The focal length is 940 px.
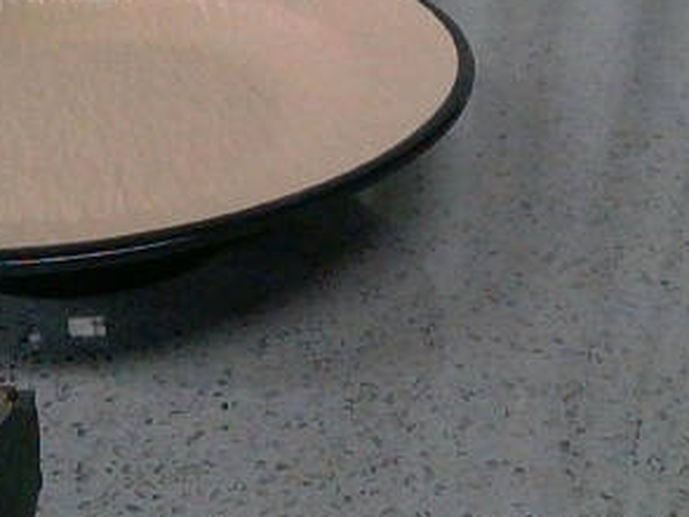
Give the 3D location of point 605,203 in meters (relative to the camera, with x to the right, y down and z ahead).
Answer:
(0.082, -0.018, 0.295)

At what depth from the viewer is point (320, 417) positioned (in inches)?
8.23

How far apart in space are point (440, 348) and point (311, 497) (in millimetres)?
57

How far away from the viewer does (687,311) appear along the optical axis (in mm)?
248

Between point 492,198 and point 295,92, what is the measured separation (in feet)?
0.229

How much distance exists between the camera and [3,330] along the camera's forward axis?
23.0 centimetres

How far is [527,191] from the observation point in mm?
299

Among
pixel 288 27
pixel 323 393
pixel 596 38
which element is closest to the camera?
pixel 323 393

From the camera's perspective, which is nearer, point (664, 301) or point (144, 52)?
point (664, 301)

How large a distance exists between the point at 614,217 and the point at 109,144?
0.504 feet

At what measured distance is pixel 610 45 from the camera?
1.357ft

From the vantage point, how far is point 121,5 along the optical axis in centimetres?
33.6

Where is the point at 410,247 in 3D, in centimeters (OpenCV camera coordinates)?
(1.9, -0.3, 26.8)

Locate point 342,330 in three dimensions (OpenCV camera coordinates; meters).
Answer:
(-0.001, 0.018, 0.235)

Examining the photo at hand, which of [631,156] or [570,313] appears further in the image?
[631,156]

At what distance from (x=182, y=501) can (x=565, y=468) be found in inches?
3.12

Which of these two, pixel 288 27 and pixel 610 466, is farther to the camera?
pixel 288 27

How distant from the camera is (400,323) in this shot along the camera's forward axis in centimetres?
23.9

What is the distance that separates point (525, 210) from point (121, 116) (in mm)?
128

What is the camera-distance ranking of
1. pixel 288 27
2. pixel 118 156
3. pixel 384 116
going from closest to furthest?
pixel 384 116 → pixel 118 156 → pixel 288 27

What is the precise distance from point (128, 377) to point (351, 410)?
2.07 inches

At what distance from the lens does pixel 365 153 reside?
0.213 meters

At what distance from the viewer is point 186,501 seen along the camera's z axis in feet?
0.614
